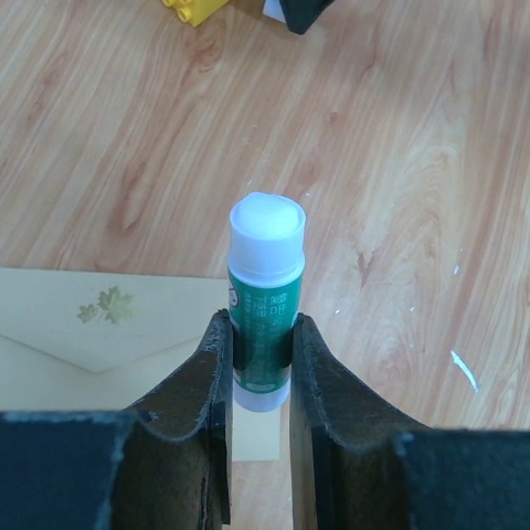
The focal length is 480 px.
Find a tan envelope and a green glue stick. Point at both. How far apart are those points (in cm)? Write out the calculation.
Tan envelope: pixel (16, 342), depth ≈ 27.3 cm
Green glue stick: pixel (267, 292), depth ≈ 11.7 cm
Gap in the image plane ≈ 15.0 cm
Depth gap = 27.3 - 11.7 = 15.6 cm
Straight-line distance = √(gap in the image plane² + depth gap²) = √(15.0² + 15.6²) = 21.6 cm
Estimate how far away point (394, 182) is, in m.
0.346
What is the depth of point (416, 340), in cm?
32.5
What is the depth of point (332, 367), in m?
0.101
